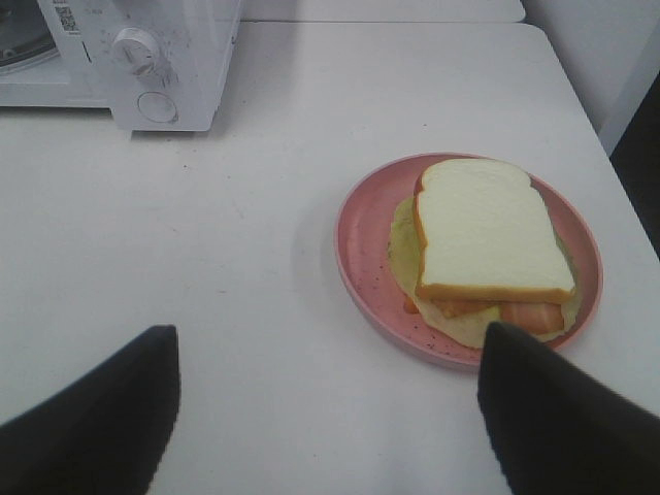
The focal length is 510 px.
> Which way should I jog the tool to line it up with the round button at (157, 107), left or right?
Left
> need to line up on the microwave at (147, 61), how much each way
A rough figure will do. Don't use digits.
Left fifteen centimetres, up five centimetres
> Estimate the camera's range to the sandwich. A rough figure will do. Don't use digits.
Thirty-eight centimetres
> If you want to line up with the pink plate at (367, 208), is it a left or a right move?
Right
